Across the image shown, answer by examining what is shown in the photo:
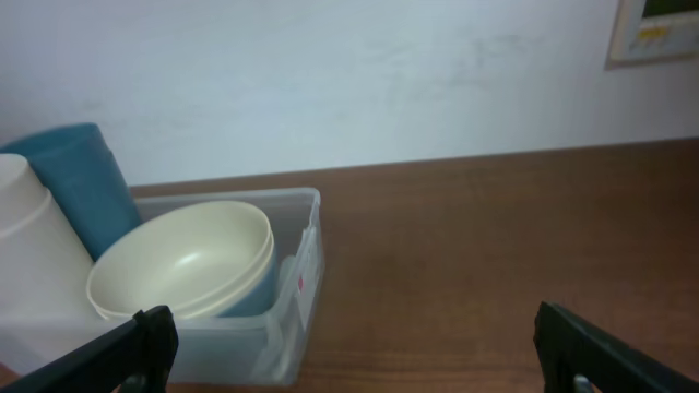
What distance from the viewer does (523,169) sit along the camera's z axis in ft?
1.853

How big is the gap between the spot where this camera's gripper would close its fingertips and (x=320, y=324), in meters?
0.281

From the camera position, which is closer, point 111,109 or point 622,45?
point 622,45

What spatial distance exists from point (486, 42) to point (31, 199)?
576 millimetres

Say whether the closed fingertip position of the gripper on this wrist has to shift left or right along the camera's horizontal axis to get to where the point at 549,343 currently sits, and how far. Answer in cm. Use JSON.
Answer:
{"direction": "right", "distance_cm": 5.1}

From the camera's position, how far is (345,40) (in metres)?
0.551

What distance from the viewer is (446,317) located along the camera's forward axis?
34.4 centimetres

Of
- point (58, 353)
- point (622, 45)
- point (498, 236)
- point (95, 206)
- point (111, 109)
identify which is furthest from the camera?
point (111, 109)

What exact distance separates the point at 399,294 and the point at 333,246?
0.392 ft

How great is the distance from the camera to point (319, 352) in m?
0.330

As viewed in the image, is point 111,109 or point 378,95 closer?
point 378,95

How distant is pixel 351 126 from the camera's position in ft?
2.048

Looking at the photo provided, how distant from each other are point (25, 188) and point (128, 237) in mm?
113

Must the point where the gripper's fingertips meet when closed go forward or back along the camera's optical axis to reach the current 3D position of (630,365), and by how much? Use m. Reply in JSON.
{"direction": "back", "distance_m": 0.031}

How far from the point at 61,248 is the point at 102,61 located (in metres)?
0.449

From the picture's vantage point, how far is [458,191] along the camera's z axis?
53.4 cm

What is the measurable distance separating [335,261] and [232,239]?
0.126 meters

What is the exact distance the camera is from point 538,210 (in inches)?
18.47

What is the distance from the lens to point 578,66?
540mm

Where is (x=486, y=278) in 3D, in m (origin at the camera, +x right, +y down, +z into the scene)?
(0.150, 0.090, 0.378)

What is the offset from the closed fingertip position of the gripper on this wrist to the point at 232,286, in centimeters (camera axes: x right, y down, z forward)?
(-9.7, 4.3, 20.5)

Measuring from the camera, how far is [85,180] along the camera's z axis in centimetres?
33.7

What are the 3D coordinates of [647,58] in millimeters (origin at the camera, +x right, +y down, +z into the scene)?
(447, -203, 521)

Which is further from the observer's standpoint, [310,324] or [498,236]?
[498,236]

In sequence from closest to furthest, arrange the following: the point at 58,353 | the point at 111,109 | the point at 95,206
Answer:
the point at 58,353 < the point at 95,206 < the point at 111,109

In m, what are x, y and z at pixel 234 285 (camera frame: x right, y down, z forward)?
(-0.095, 0.077, 0.301)

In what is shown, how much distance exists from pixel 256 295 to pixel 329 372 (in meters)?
0.095
